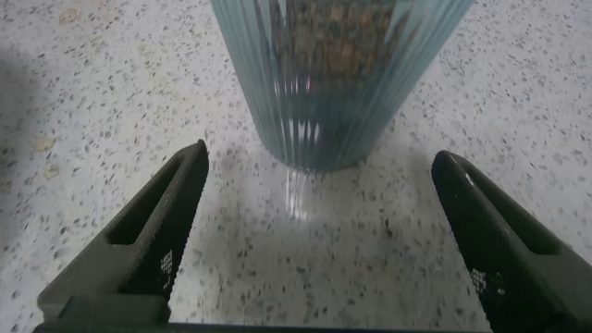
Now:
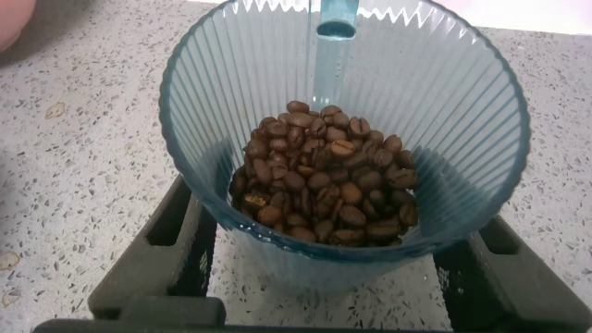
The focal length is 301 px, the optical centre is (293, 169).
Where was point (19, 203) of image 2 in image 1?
[46, 98]
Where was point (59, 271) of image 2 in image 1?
[90, 152]
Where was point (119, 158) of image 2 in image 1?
[134, 59]
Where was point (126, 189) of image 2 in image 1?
[143, 84]
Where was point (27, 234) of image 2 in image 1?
[57, 123]
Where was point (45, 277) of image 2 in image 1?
[79, 157]
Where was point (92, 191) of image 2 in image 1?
[111, 87]
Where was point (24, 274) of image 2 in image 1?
[60, 155]
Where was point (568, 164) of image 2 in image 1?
[575, 60]
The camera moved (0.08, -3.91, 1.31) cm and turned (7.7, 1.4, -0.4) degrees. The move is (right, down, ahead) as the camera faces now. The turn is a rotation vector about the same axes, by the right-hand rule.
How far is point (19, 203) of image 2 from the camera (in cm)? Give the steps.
Same point in image 1: (46, 98)
Lens distortion: small
With the camera's turn undone = (46, 98) rotated by (-7.7, -1.4, 0.4) degrees = (40, 137)
Disparity in y = 137 − 203 = -66 px
Pixels from centre = 137 − 169 = -32 px
Depth = (focal length × move down − pixels from centre × move ahead) ÷ disparity = (301 × (-3.91) − (-32) × 1.31) ÷ (-66) = (-1176.91 − (-41.92)) ÷ (-66) = -1134.99 ÷ (-66) = 17.2 cm
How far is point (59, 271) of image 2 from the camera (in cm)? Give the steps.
Same point in image 1: (90, 152)
Lens distortion: small
With the camera's turn undone = (90, 152) rotated by (-7.7, -1.4, 0.4) degrees = (79, 191)
Disparity in y = 191 − 271 = -80 px
Pixels from centre = 191 − 169 = 22 px
Depth = (focal length × move down − pixels from centre × move ahead) ÷ disparity = (301 × (-3.91) − 22 × 1.31) ÷ (-80) = (-1176.91 − 28.82) ÷ (-80) = -1205.73 ÷ (-80) = 15.1 cm
